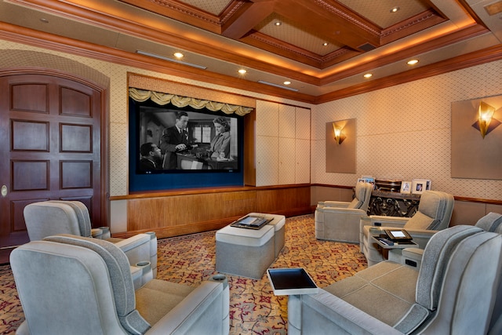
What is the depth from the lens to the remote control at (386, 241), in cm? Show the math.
Edges: (378, 239), (393, 244)
Physical size across the view ~ 16.4 cm
Size in pixels = sqrt((393 - 378)**2 + (244 - 239)**2) = 16 px
Focal length ~ 250 px
Depth = focal length * physical size / size in pixels = 250 * 16.4 / 16 = 256.2 cm
